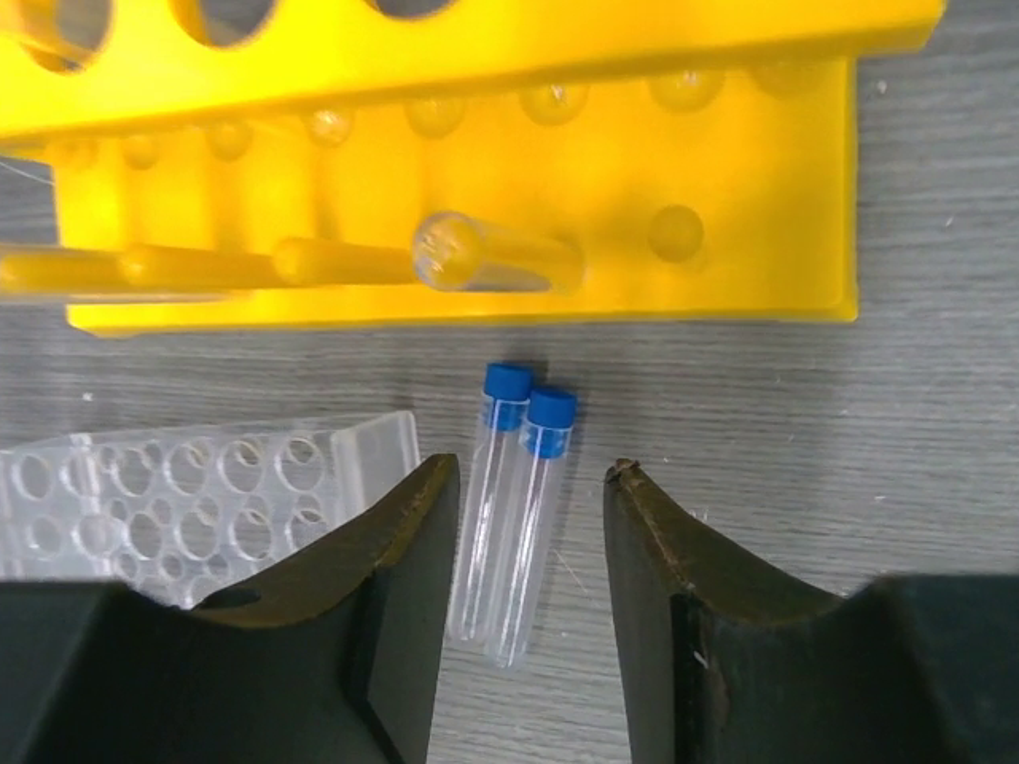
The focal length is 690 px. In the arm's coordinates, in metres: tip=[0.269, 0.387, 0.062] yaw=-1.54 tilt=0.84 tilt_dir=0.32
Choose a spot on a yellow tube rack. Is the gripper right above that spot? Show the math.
Yellow tube rack: at (631, 126)
Going straight down, the gripper lands at: (573, 445)
Error right in the image ≈ 0.017 m
Error up in the image ≈ 0.080 m
Image right, in the arm's axes = (cos(yaw), sin(yaw)) = (cos(-1.54), sin(-1.54)) = (0.031, -1.000)
Image up, in the arm's axes = (-sin(yaw), cos(yaw)) = (1.000, 0.031)
Move = error right × image right + error up × image up = 0.017 × (0.031, -1.000) + 0.080 × (1.000, 0.031) = (0.081, -0.015) m
Target = tip + move = (0.269, 0.387) + (0.081, -0.015) = (0.350, 0.372) m
Distance to move = √(0.081² + (-0.015)²) = 0.082 m
Lined up (within 0.02 m)? 0.082 ≥ 0.02, so no
